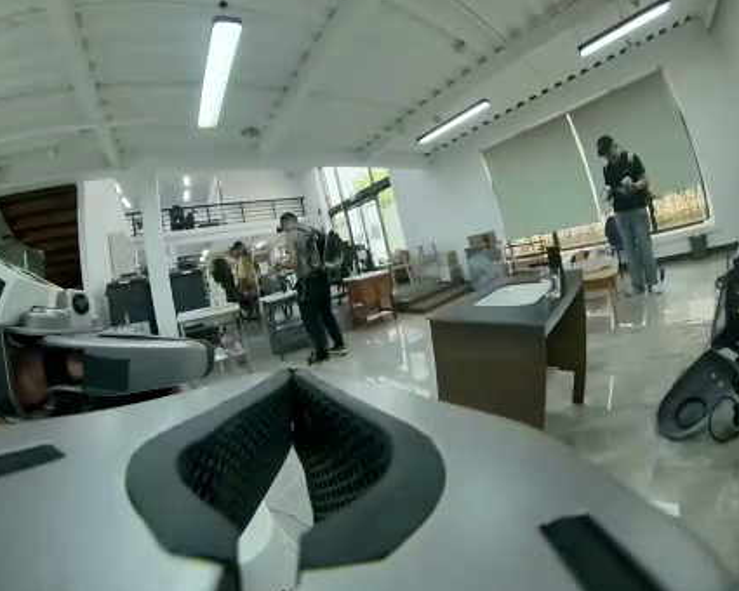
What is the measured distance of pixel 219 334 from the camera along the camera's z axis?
303.5cm

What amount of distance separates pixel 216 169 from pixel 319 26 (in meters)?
2.264

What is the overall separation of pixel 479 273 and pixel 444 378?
13.643 feet

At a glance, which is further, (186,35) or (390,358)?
(390,358)

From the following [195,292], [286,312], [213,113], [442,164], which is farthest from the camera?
[442,164]

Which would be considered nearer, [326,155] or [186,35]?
[186,35]

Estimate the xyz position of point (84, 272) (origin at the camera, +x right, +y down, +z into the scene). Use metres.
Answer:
(-3.208, -0.104, 1.895)

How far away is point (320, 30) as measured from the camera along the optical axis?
1413 millimetres

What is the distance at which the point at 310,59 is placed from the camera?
1.653 metres

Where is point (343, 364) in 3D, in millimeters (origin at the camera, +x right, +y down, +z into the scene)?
(-257, 727, 2796)

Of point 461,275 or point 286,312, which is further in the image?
point 461,275

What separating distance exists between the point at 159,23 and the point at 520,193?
5.368 metres

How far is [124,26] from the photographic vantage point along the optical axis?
631 millimetres

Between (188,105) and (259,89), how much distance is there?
0.754 m

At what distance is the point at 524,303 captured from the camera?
107.7cm

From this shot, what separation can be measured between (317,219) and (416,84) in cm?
359.2

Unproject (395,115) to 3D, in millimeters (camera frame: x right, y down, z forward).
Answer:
(490, -2484, 3232)

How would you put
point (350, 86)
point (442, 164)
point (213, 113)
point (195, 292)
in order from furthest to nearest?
1. point (442, 164)
2. point (195, 292)
3. point (350, 86)
4. point (213, 113)

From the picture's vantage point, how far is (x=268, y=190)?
16.384 feet

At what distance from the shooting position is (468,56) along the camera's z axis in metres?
2.185

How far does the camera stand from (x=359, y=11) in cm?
115.8

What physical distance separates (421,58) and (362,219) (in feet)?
11.738

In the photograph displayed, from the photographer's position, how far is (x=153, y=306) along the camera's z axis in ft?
7.641
